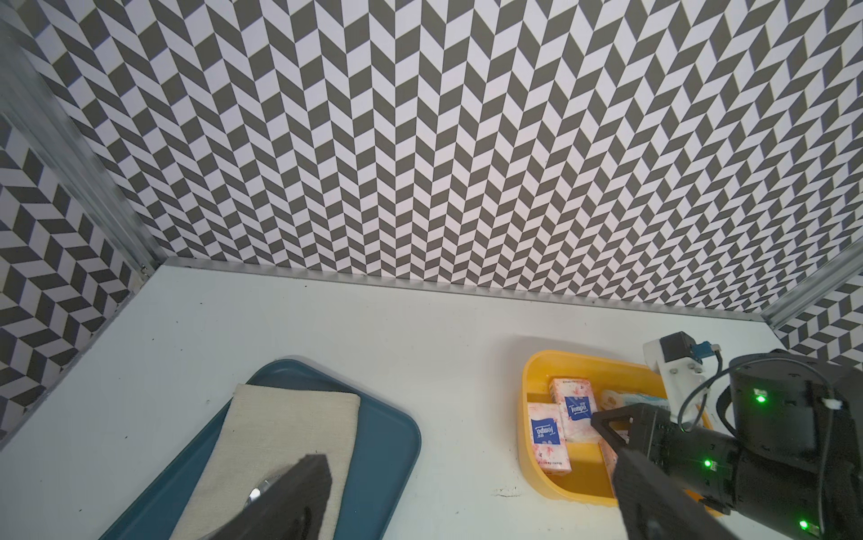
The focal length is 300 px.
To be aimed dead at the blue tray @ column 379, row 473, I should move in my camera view down.
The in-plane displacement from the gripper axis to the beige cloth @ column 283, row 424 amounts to 192 mm to the left and 202 mm down.
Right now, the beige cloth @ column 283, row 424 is 329 mm from the gripper tips.
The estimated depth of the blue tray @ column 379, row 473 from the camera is 341 mm.
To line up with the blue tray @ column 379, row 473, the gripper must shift left.
